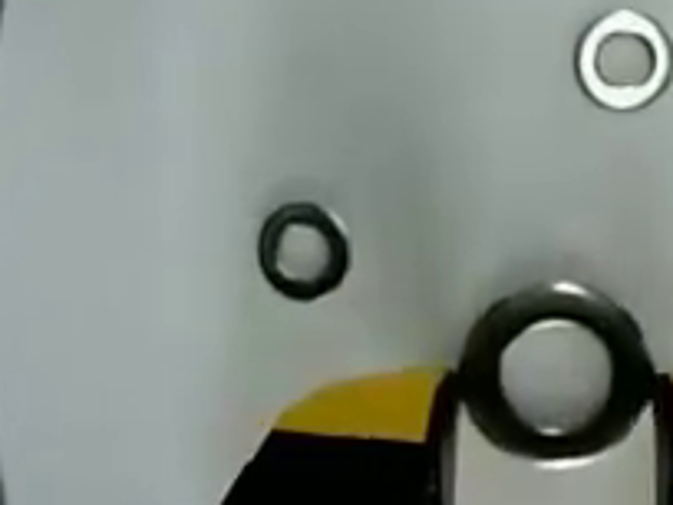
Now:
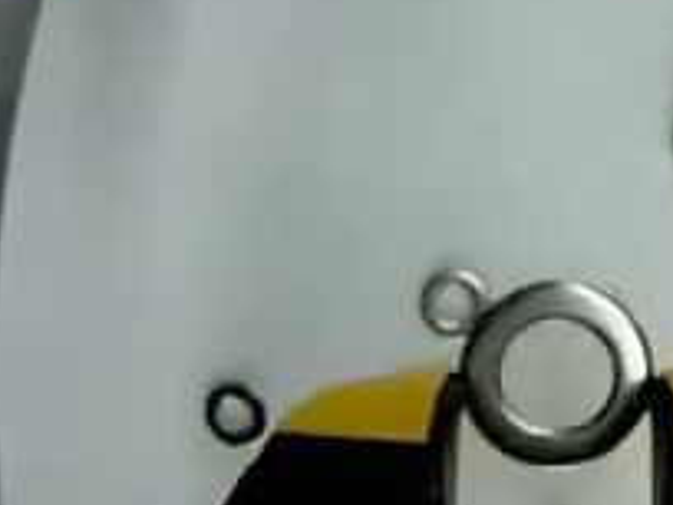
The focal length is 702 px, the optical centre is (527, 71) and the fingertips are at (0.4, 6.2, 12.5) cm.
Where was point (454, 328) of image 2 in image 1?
[617, 101]
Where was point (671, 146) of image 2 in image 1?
out of view
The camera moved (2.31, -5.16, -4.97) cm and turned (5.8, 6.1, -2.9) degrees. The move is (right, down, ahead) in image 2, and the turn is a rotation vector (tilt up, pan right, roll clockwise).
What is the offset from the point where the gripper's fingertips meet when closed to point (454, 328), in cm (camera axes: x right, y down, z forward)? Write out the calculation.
Match in image 1: (617, 101)
Lens distortion: too large to triangulate
Depth: about 18.3 cm
Right of the camera: about -2.0 cm
Down from the camera: about 7.1 cm
Offset = (right, down, depth) - fingertips = (-2.0, 7.1, 18.3) - (0.4, 6.2, 12.5) = (-2.4, 0.9, 5.8) cm
Between the fingers? no
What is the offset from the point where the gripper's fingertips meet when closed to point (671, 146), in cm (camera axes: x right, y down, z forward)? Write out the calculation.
Match in image 1: out of view, so can't triangulate
Depth: about 20.4 cm
Right of the camera = (x - centre x) * depth / focal length = (671 - 527) * 20.4 / 702 = 4.2 cm
Down from the camera = (y - centre y) * depth / focal length = (146 - 71) * 20.4 / 702 = 2.2 cm
Offset = (right, down, depth) - fingertips = (4.2, 2.2, 20.4) - (0.4, 6.2, 12.5) = (3.8, -4.0, 7.9) cm
Between the fingers? no
